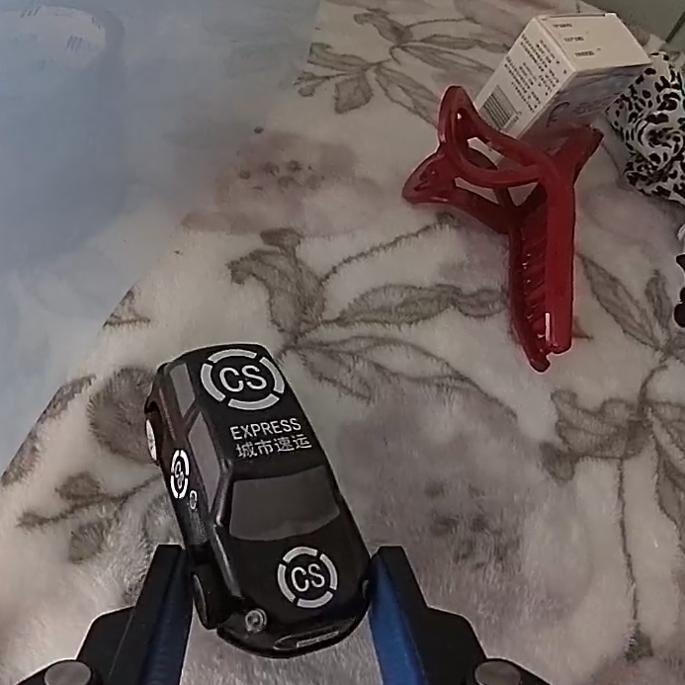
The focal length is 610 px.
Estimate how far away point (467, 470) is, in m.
0.15
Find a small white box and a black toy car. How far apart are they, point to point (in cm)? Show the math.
Small white box: pixel (564, 64), depth ≈ 15.0 cm
Black toy car: pixel (268, 529), depth ≈ 10.9 cm
Difference in the image plane ≈ 15.6 cm
Depth difference = 15.0 − 10.9 = 4.1 cm
Straight-line distance = √(difference in the image plane² + depth difference²) = √(15.6² + 4.1²) = 16.1 cm
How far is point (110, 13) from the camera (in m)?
0.09
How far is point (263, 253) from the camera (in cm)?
17.6
